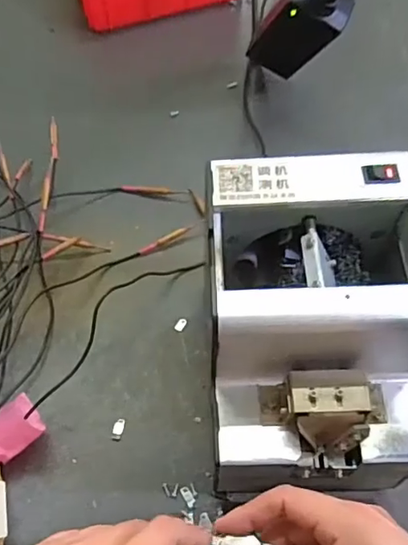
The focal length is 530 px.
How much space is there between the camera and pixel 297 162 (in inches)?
13.74

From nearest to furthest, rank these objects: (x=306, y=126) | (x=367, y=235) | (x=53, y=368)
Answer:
(x=367, y=235) → (x=53, y=368) → (x=306, y=126)

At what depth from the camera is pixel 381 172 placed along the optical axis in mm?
338

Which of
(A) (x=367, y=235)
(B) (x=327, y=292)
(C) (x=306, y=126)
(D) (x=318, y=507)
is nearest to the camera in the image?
(D) (x=318, y=507)

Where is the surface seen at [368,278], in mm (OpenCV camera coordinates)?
(114, 6, 385)

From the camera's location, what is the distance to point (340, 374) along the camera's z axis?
1.003 ft

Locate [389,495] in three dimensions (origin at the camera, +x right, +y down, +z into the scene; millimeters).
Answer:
(133, 160, 369)

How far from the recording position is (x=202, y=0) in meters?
0.67

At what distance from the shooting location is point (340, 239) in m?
0.36

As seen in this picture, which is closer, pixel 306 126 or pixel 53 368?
pixel 53 368

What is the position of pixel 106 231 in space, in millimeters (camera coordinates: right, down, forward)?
(-92, -36, 501)

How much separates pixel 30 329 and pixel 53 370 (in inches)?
1.71

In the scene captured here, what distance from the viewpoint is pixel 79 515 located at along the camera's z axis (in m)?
0.35

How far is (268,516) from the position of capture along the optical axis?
27.4 cm

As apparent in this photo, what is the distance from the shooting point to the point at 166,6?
658 millimetres

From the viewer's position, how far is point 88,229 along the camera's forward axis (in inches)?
19.74

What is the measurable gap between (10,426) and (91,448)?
0.07 m

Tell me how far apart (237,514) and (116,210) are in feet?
1.06

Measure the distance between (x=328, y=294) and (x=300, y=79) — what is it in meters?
0.36

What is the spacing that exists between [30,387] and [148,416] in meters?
0.10

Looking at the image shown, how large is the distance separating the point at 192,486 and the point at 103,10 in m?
0.53

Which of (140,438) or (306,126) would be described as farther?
(306,126)

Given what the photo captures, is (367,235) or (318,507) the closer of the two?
(318,507)
